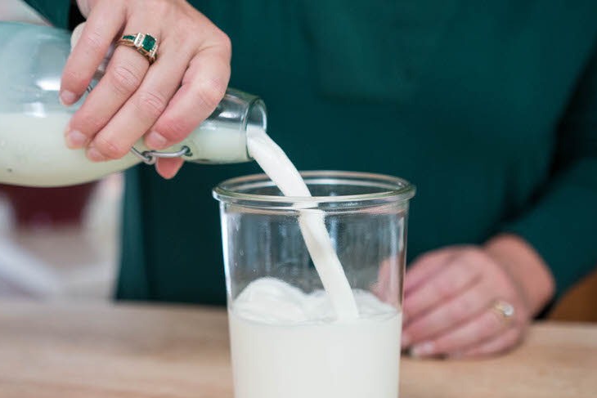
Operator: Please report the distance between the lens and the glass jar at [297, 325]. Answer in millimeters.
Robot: Looks like 543 millimeters.
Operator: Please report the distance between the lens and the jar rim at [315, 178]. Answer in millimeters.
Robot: Looks like 621 millimeters.
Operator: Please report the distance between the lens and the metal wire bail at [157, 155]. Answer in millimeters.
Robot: Looks like 588 millimeters.
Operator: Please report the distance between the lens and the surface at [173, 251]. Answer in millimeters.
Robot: Looks like 916 millimeters.
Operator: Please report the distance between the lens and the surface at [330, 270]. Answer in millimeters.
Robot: Looks like 540 millimeters.
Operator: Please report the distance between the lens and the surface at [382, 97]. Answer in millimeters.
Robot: Looks like 836 millimeters.
